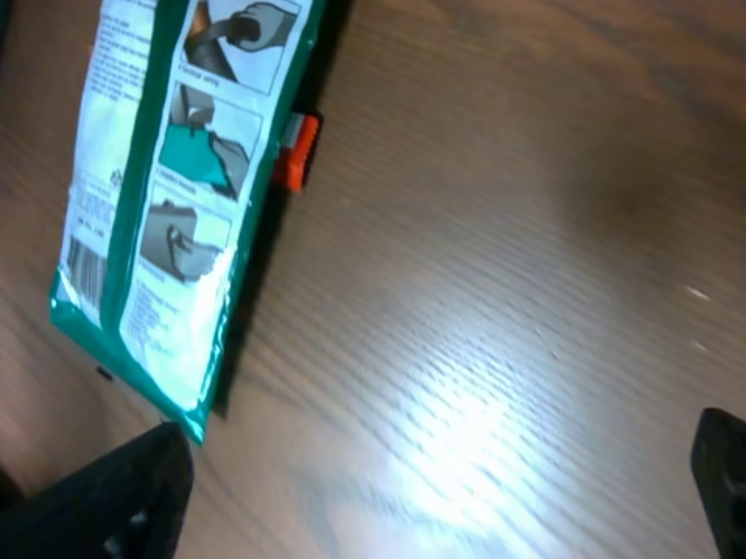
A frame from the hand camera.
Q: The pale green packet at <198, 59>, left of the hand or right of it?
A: Left.
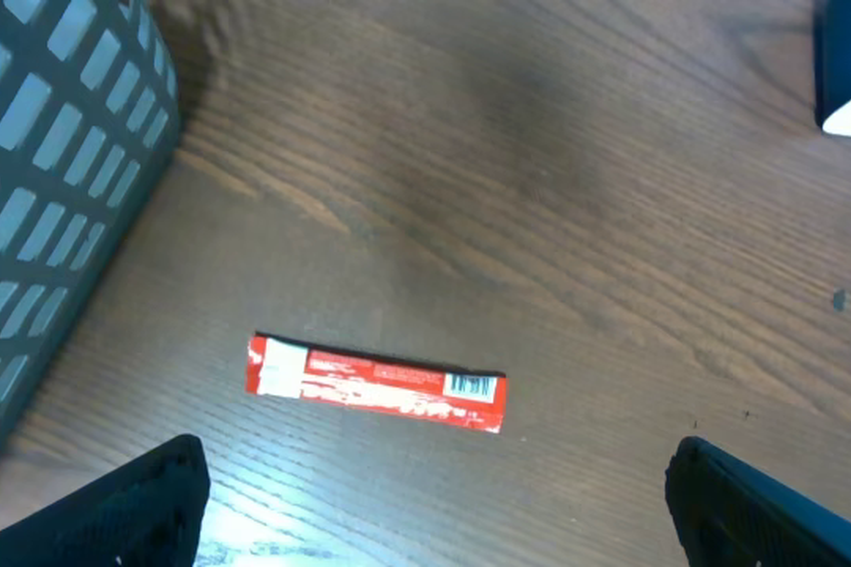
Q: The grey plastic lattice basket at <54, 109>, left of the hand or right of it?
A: Left.
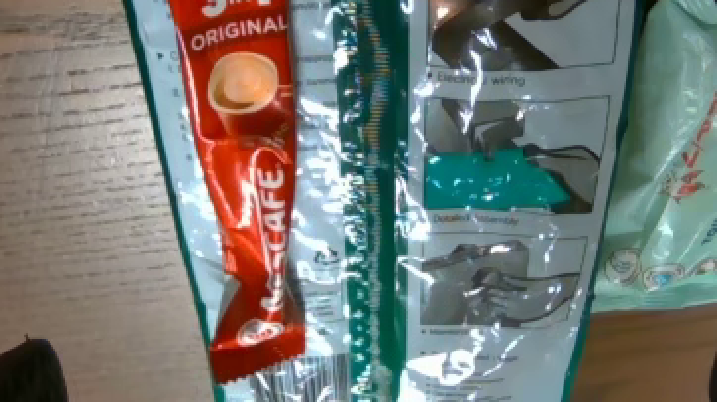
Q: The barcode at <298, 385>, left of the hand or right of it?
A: Left.
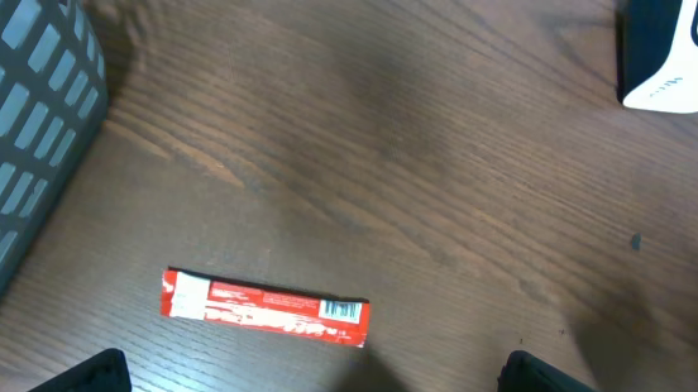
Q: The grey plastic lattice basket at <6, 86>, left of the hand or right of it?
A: Left.
